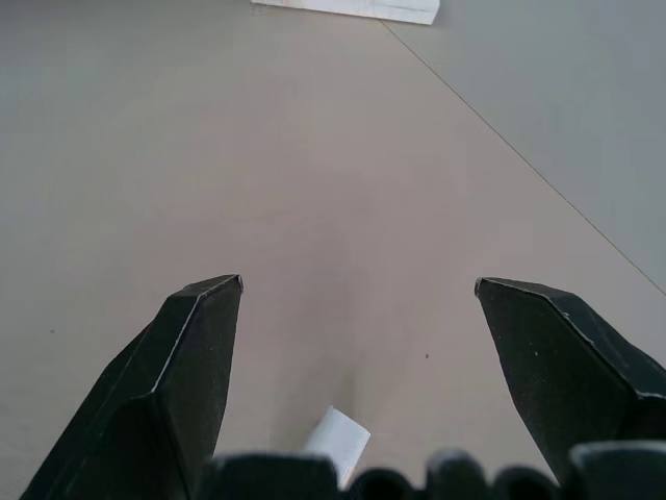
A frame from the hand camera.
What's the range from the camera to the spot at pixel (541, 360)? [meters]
Approx. 0.075 m.
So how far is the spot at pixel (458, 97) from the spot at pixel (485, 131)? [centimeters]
Approx. 4.5 cm.
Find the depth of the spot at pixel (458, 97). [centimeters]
Approx. 37.1 cm.
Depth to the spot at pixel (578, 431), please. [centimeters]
Approx. 6.6 cm.
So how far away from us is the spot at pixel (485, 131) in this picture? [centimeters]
Approx. 35.2 cm.
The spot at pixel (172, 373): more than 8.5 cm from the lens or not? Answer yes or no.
No.
